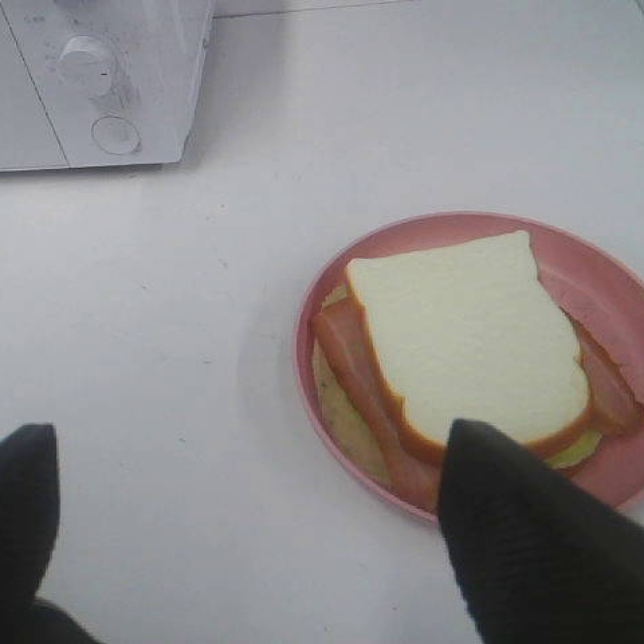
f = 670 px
I wonder which is closer to the gripper fingertips, the sandwich near (466, 336) or the whole plate near (625, 290).
the sandwich
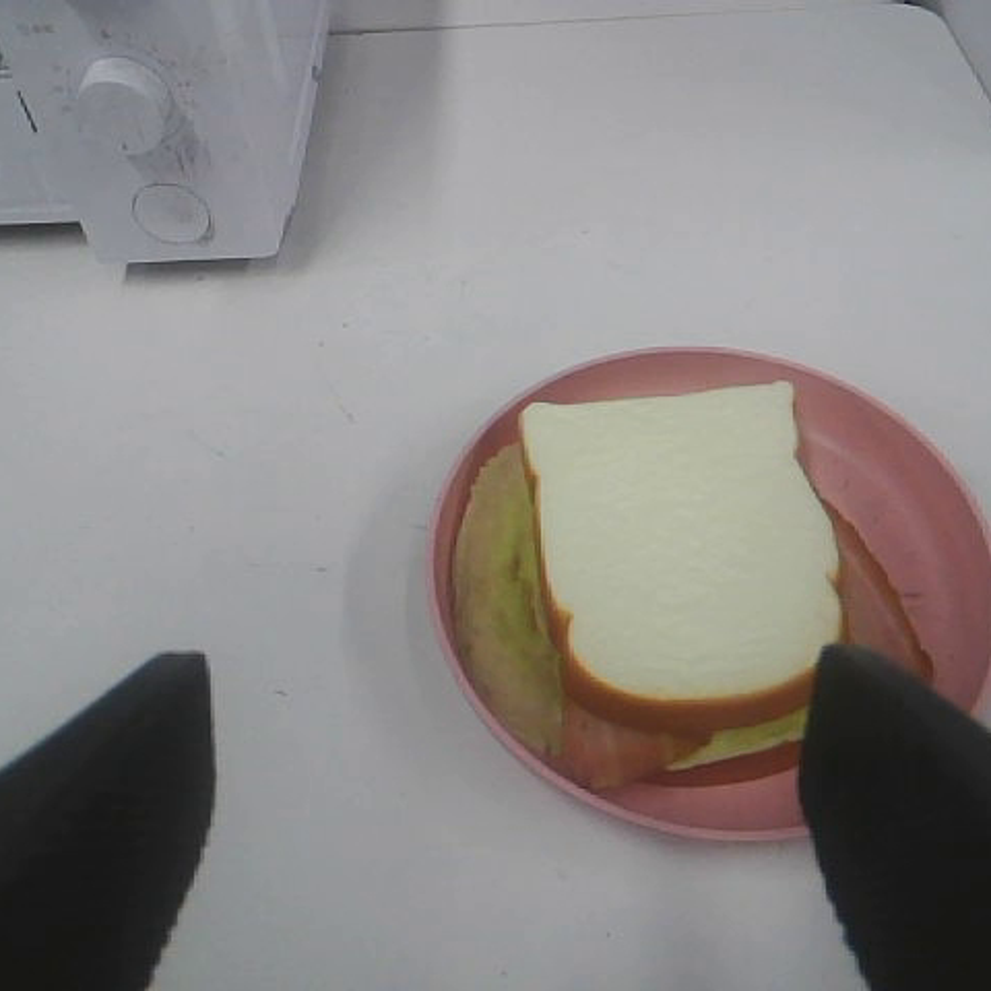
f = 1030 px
I wonder which is closer to the gripper fingertips, the sandwich near (674, 550) or the round pink plate near (921, 496).
the sandwich
